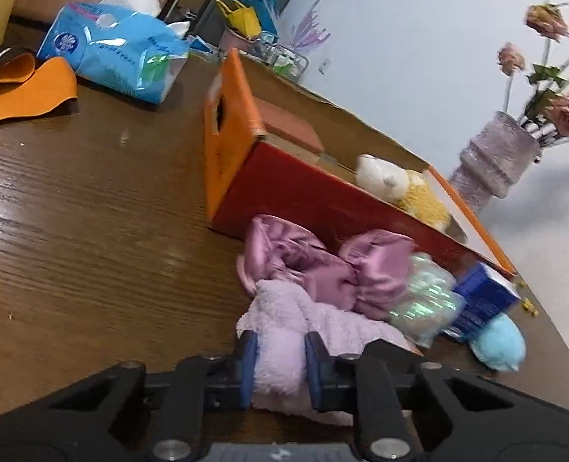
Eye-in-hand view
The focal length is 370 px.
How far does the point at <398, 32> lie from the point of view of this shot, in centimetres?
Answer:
141.5
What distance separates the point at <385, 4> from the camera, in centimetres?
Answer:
153.7
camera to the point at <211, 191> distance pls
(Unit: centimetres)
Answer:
25.4
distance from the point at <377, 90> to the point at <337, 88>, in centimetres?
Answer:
29.5
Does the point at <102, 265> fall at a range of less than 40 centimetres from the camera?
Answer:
yes
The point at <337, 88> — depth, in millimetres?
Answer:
1689
